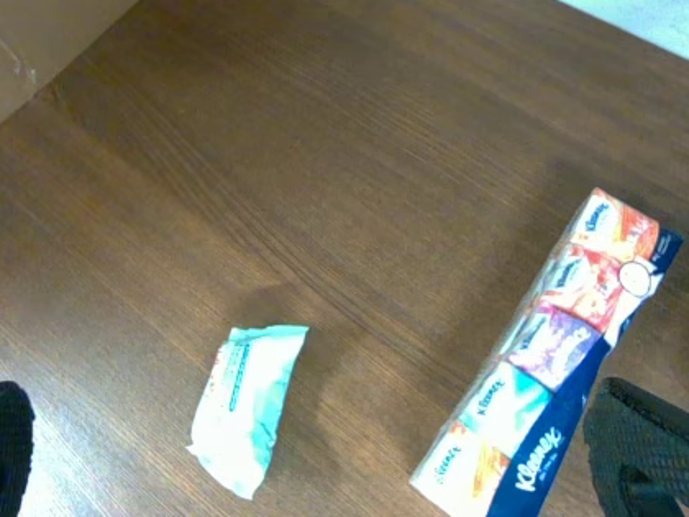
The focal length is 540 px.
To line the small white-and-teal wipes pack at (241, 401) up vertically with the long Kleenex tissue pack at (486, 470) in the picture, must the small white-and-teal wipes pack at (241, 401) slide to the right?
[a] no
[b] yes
[b] yes
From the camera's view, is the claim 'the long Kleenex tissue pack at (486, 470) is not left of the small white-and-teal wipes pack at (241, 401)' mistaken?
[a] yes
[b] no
[b] no
